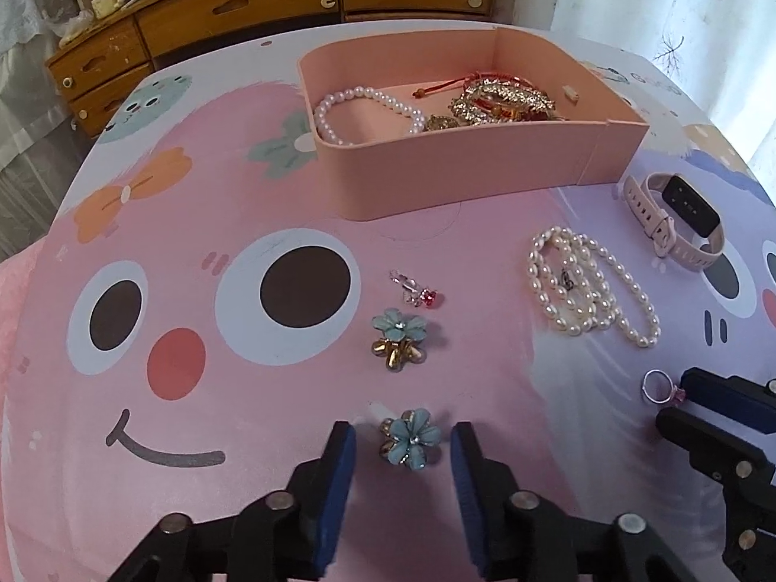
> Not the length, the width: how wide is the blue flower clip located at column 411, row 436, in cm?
1.8cm
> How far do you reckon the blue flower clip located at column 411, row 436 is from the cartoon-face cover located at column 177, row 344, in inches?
4.4in
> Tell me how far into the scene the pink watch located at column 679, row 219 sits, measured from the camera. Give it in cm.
18.0cm
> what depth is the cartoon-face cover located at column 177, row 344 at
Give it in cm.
14.4cm
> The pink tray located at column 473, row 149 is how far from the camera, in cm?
14.4cm
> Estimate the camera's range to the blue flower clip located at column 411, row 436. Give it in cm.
12.5cm
